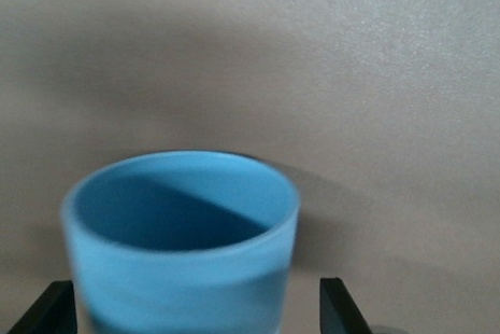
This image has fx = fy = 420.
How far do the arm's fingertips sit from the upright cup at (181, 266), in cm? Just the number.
5.3
